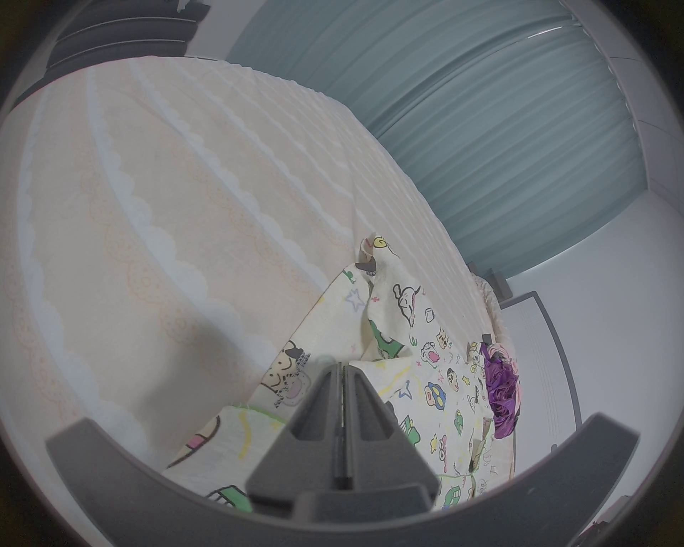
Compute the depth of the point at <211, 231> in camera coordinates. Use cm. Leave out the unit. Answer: 11
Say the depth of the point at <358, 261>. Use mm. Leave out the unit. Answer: 211
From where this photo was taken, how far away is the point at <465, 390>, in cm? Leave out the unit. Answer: 27
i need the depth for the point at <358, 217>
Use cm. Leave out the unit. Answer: 27
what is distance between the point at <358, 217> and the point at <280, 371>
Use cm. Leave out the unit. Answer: 23
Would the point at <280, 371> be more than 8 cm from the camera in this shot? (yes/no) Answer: yes
